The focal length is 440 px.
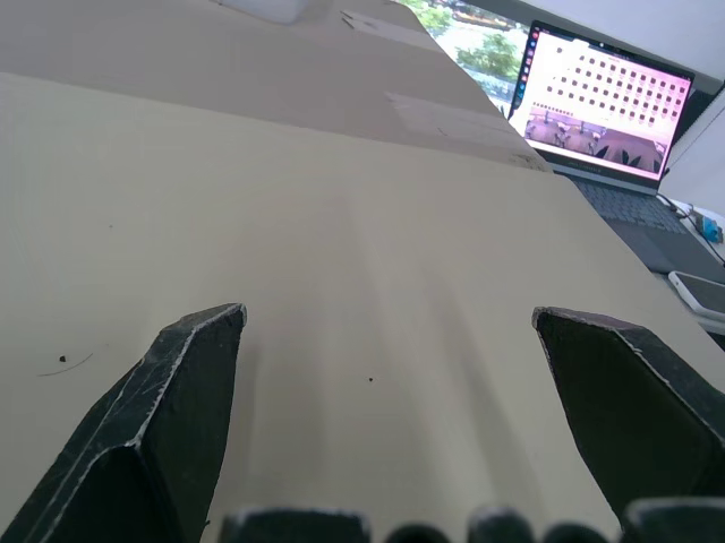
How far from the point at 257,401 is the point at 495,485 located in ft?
0.220

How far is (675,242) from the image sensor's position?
65.3 cm

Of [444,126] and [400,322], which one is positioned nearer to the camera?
[400,322]

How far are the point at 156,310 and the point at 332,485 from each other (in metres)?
0.066

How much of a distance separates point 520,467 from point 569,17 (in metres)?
0.814

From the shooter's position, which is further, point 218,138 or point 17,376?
point 218,138

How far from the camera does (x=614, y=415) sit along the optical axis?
0.075 meters

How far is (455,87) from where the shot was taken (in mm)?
356

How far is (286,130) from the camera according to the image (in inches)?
8.40

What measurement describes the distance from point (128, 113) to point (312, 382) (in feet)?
0.453

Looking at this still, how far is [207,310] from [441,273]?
0.101 metres

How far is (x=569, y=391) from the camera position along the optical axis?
0.090 metres

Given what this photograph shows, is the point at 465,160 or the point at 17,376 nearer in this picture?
the point at 17,376

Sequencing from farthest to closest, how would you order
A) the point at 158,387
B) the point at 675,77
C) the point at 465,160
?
the point at 675,77, the point at 465,160, the point at 158,387

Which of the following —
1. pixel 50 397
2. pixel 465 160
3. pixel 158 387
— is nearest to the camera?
pixel 158 387

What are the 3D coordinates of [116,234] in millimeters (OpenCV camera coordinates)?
(-76, -11, 135)

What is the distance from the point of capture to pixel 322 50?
30.7 cm

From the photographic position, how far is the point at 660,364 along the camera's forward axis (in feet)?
0.225

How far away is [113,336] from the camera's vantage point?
4.41 inches

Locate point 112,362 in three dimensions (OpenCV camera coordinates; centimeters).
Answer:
(-6.1, 2.2, 10.7)

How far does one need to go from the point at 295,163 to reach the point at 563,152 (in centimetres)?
63.8

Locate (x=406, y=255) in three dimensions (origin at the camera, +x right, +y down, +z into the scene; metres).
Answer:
(0.016, -0.007, 0.177)

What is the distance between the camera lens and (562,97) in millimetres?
679
